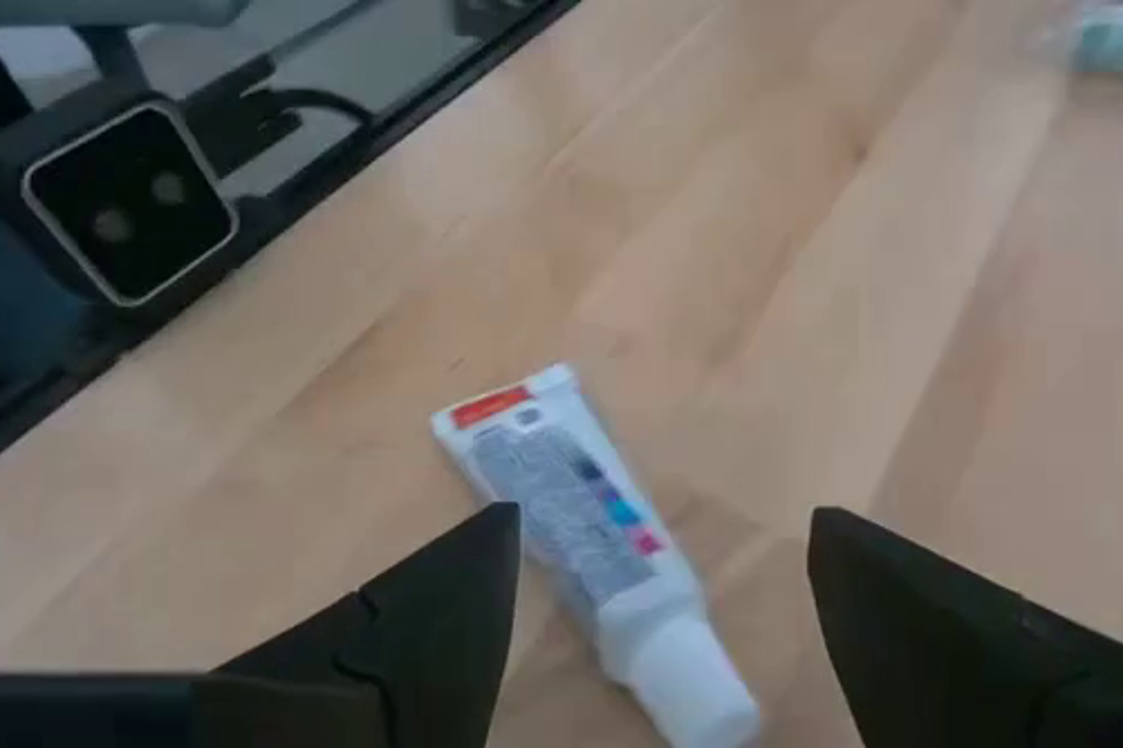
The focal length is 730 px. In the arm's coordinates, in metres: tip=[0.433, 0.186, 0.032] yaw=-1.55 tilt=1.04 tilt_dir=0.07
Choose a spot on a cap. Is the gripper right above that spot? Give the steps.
Cap: pixel (689, 686)
Spot straight below the gripper: (682, 591)
Error right in the picture ~ 0.000 m
Error up in the picture ~ -0.015 m
Picture right, in the arm's axes = (cos(yaw), sin(yaw)) = (cos(-1.55), sin(-1.55)) = (0.021, -1.000)
Picture up, in the arm's axes = (-sin(yaw), cos(yaw)) = (1.000, 0.021)
Move = error right * picture right + error up * picture up = 0.000 * (0.021, -1.000) + (-0.015) * (1.000, 0.021) = (-0.015, 0.000) m
Target = tip + move = (0.433, 0.186) + (-0.015, 0.000) = (0.418, 0.186) m
Distance to move = sqrt((-0.015)**2 + 0.000**2) = 0.015 m
Lined up (within 0.02 m)? 0.015 < 0.02, so yes
